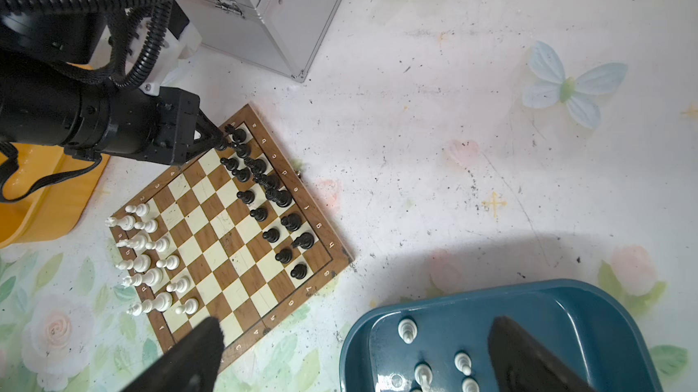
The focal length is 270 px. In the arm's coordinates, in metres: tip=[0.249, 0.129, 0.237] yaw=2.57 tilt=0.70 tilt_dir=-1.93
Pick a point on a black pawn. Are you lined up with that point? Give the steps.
Black pawn: pixel (291, 220)
Going straight down, the gripper lands at: (388, 265)
Offset right in the picture ≈ -0.103 m
Offset up in the picture ≈ 0.047 m
Picture right, in the arm's axes = (cos(yaw), sin(yaw)) = (cos(2.57), sin(2.57)) = (-0.841, 0.541)
Picture up, in the arm's axes = (-sin(yaw), cos(yaw)) = (-0.541, -0.841)
Move = offset right · picture right + offset up · picture up = -0.103 · (-0.841, 0.541) + 0.047 · (-0.541, -0.841) = (0.061, -0.095) m
Goal = tip + move = (0.249, 0.129) + (0.061, -0.095) = (0.310, 0.034) m
Distance to move = √(0.061² + (-0.095)²) = 0.113 m
Lined up (within 0.02 m)? 0.113 ≥ 0.02, so no
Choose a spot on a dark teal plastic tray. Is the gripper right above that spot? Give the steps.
Dark teal plastic tray: pixel (569, 314)
Going straight down, the gripper lands at: (388, 265)
Offset right in the picture ≈ 0.181 m
Offset up in the picture ≈ -0.043 m
Picture right, in the arm's axes = (cos(yaw), sin(yaw)) = (cos(2.57), sin(2.57)) = (-0.841, 0.541)
Picture up, in the arm's axes = (-sin(yaw), cos(yaw)) = (-0.541, -0.841)
Move = offset right · picture right + offset up · picture up = 0.181 · (-0.841, 0.541) + (-0.043) · (-0.541, -0.841) = (-0.129, 0.134) m
Goal = tip + move = (0.249, 0.129) + (-0.129, 0.134) = (0.120, 0.263) m
Distance to move = √((-0.129)² + 0.134²) = 0.186 m
Lined up (within 0.02 m)? 0.186 ≥ 0.02, so no
